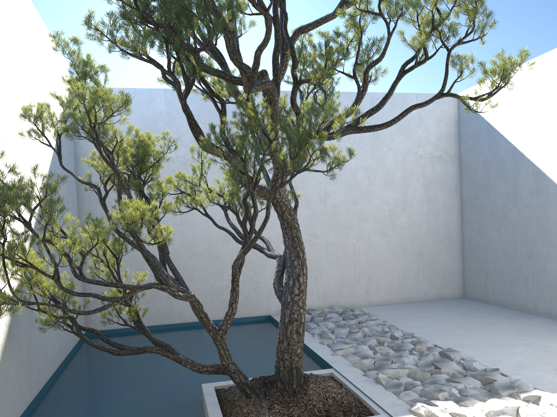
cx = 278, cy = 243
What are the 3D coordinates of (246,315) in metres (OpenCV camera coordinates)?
(-0.39, 0.89, 5.88)

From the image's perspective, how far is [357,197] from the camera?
616 cm

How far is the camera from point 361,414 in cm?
281

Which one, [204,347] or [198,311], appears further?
[204,347]

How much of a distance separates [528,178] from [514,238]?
2.29 ft

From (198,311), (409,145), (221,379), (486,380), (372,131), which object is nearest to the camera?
(372,131)

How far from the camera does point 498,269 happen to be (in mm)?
5837

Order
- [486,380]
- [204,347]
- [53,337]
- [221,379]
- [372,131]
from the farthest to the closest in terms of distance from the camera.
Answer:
[204,347] > [53,337] > [221,379] > [486,380] > [372,131]

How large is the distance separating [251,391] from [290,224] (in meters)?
1.05

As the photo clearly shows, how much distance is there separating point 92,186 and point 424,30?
1885 millimetres

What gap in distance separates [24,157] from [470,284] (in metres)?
5.40

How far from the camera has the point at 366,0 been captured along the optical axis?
6.73 ft

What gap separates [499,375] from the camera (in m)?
3.25

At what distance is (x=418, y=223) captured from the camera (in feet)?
20.9

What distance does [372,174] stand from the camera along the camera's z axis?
6206 mm

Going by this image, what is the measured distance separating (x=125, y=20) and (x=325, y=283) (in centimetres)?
447

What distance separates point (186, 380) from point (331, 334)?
157 cm

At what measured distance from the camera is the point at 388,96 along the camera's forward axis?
2323 mm

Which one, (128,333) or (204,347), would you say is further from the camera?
(128,333)

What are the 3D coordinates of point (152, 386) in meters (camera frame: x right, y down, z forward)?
(-0.94, 1.07, 3.59)

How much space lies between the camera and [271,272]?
5937mm

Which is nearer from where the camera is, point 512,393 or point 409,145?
point 512,393

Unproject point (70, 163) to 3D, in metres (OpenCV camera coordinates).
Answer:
(-2.22, -0.85, 5.14)
